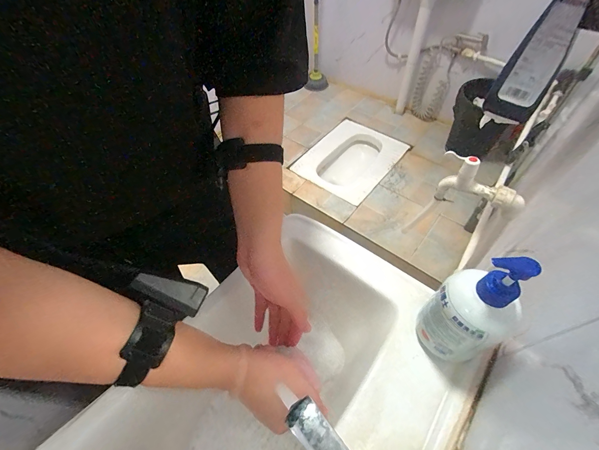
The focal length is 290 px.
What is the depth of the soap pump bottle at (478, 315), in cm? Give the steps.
Endpoints: (527, 257), (439, 358)
Physical size: about 14.6 cm
Apparent size = sqrt((527 - 439)^2 + (358 - 257)^2) = 134 px
Depth = focal length * physical size / apparent size = 290 * 14.6 / 134 = 31.6 cm
